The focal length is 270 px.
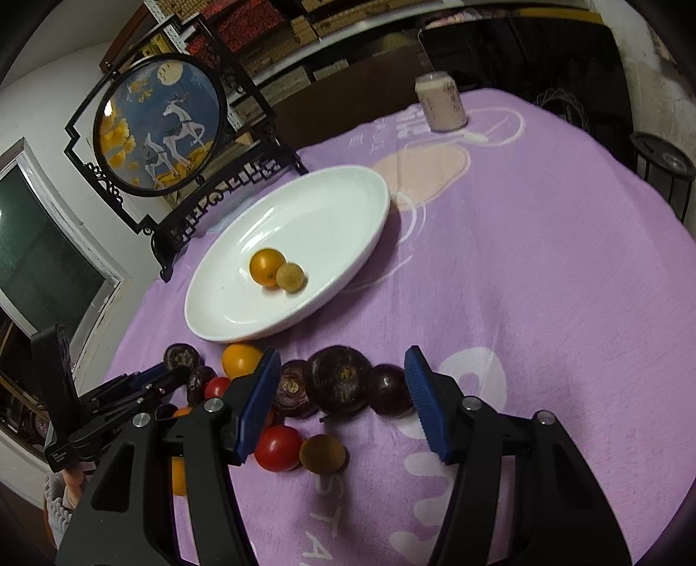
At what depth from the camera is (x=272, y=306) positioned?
24.0 cm

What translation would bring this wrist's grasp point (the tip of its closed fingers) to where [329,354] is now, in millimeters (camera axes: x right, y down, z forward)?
(-10, 3, 19)

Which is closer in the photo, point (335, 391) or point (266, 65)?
point (335, 391)

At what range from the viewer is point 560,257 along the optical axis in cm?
13.5

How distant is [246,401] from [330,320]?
0.129m

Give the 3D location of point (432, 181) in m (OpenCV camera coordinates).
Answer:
(0.093, -0.109, 0.260)

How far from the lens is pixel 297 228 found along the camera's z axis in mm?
322

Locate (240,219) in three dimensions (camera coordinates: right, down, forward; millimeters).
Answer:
(-152, -95, 364)

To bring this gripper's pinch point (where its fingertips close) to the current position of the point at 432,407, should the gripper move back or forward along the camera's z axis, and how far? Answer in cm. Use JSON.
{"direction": "back", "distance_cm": 4.9}

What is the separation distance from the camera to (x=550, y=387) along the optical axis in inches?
3.84

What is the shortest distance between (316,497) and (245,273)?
0.832 feet

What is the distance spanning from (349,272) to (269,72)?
3.878 ft

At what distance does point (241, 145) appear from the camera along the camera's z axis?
3.528 feet

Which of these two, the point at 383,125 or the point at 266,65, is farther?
the point at 266,65

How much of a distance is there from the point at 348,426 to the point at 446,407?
8.6 cm

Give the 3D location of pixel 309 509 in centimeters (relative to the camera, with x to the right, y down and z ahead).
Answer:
(-2.1, 13.1, 11.4)

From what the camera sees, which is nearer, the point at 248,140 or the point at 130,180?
the point at 130,180

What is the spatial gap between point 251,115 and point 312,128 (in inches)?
12.84

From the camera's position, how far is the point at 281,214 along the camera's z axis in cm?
35.7

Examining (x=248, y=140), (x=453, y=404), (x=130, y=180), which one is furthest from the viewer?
(x=248, y=140)

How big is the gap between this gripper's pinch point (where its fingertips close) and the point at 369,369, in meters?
0.027

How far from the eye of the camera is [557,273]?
0.131 m

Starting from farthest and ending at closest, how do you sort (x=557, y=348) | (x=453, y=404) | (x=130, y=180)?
1. (x=130, y=180)
2. (x=557, y=348)
3. (x=453, y=404)

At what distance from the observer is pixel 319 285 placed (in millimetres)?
228

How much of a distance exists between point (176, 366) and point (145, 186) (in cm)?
43.6

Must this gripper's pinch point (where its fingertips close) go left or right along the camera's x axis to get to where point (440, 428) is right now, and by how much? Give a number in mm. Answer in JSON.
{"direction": "right", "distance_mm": 28}

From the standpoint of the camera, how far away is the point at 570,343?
104 millimetres
